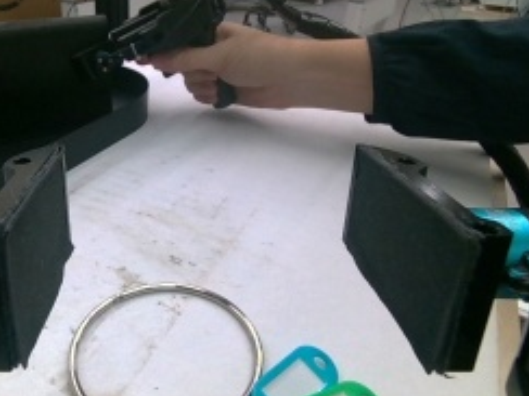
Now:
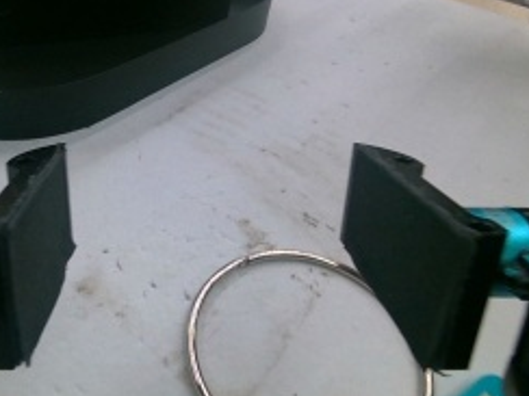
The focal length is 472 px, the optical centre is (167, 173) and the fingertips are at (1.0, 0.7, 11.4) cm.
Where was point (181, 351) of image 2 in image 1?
[65, 371]
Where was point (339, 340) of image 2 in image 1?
[193, 344]
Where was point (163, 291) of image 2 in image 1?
[52, 329]
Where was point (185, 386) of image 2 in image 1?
out of view
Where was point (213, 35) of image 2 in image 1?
[101, 127]
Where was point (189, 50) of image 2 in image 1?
[76, 143]
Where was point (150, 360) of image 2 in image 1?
[39, 381]
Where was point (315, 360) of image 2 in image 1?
[173, 361]
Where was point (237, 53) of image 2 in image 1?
[123, 141]
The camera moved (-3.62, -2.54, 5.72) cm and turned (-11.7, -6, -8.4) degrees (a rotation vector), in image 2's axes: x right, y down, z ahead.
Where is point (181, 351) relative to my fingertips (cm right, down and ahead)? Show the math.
Match in image 1: (65, 371)
Lens distortion: small
With the camera's turn undone = (65, 371) rotated by (11.7, 6, 8.4) degrees = (101, 251)
Disparity in y = 251 − 351 = -100 px
Pixels from centre = 251 − 173 = 78 px
Depth = (focal length × move down − pixels from centre × move ahead) ÷ disparity = (472 × (-2.54) − 78 × 5.72) ÷ (-100) = (-1198.88 − 446.16) ÷ (-100) = -1645.04 ÷ (-100) = 16.5 cm
Right of the camera = (x − centre x) × depth ÷ focal length = (181 − 167) × 16.5 ÷ 472 = 0.5 cm
Down from the camera = (y − centre y) × depth ÷ focal length = (351 − 173) × 16.5 ÷ 472 = 6.2 cm
Offset = (right, down, depth) − fingertips = (0.5, 6.2, 16.5) − (1.0, 0.7, 11.4) = (-0.5, 5.5, 5.1) cm
Would the fingertips close on that exact spot? no
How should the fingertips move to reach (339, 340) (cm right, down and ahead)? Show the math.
Match in image 1: (193, 344)
Lens distortion: small
With the camera's turn undone = (193, 344) rotated by (11.7, 6, 8.4) degrees = (223, 248)
Disparity in x = 223 − 339 = -116 px
Pixels from centre = 223 − 167 = 56 px
Depth = (focal length × move right − pixels from centre × move ahead) ÷ disparity = (472 × (-3.62) − 56 × 5.72) ÷ (-116) = (-1708.64 − 320.32) ÷ (-116) = -2028.96 ÷ (-116) = 17.5 cm
Right of the camera = (x − centre x) × depth ÷ focal length = (339 − 167) × 17.5 ÷ 472 = 6.4 cm
Down from the camera = (y − centre y) × depth ÷ focal length = (340 − 173) × 17.5 ÷ 472 = 6.2 cm
Offset = (right, down, depth) − fingertips = (6.4, 6.2, 17.5) − (1.0, 0.7, 11.4) = (5.4, 5.5, 6.1) cm
Would the fingertips close on that exact spot? no
